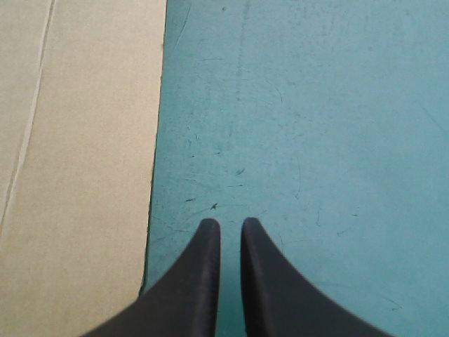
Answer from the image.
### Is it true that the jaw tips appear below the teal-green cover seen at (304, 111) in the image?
Yes.

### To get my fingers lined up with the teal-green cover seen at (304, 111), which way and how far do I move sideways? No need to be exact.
About 6 cm to the right.

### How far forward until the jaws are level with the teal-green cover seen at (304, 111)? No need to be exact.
The teal-green cover seen at (304, 111): 17 cm.

